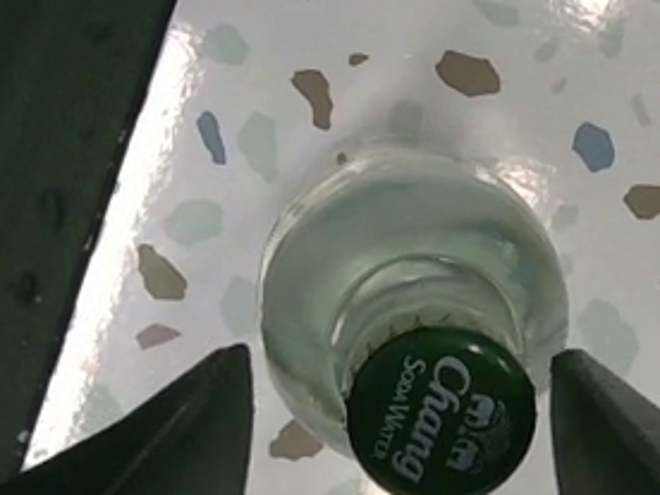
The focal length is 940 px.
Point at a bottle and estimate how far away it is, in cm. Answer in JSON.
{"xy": [412, 276], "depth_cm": 15.0}
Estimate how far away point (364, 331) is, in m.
0.14
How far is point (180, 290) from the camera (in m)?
0.30
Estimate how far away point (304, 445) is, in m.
0.31
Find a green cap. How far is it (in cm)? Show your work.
Position in the image: (443, 402)
Endpoints: (347, 417), (534, 417)
Size in pixels = 534 − 347 = 187 px
Real size ≈ 2.6 cm
Distance = focal length × real size / size in pixels = 940 × 2.6 / 187 = 13.1 cm
